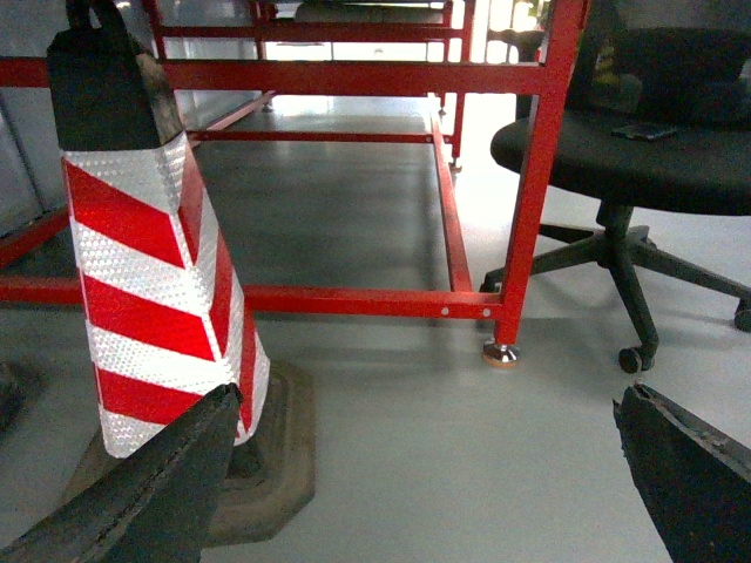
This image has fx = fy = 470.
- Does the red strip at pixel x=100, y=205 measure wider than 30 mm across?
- yep
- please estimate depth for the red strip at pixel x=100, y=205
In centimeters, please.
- 52.3 cm
